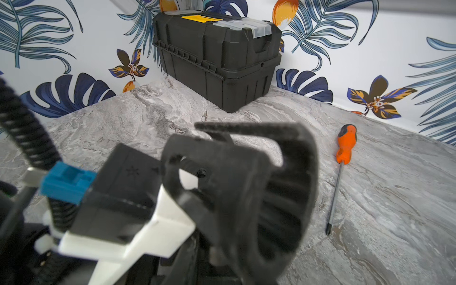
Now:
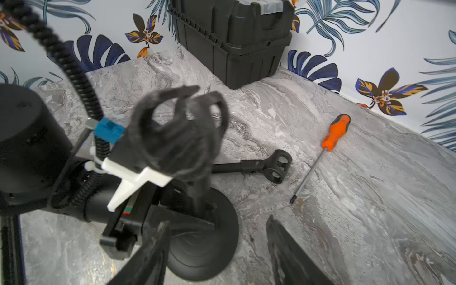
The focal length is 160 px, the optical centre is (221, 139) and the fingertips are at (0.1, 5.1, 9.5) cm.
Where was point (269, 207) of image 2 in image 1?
[305, 244]
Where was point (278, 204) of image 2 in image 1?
[313, 238]
